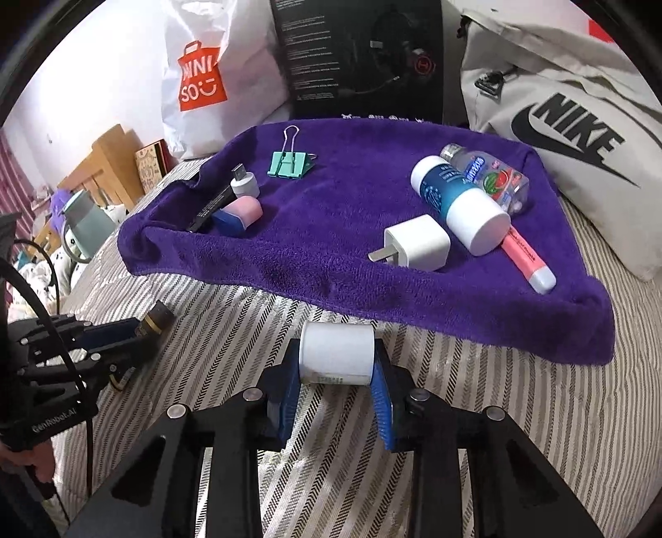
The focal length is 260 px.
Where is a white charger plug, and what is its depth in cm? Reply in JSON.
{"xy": [414, 244], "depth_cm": 12.4}
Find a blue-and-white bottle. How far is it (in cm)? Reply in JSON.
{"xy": [459, 207], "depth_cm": 13.5}
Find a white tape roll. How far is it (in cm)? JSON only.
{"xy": [336, 352], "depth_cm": 10.2}
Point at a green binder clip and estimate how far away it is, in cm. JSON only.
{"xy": [290, 164], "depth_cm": 22.5}
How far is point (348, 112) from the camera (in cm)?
28.5
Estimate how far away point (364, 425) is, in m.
0.103
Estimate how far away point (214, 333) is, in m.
0.144
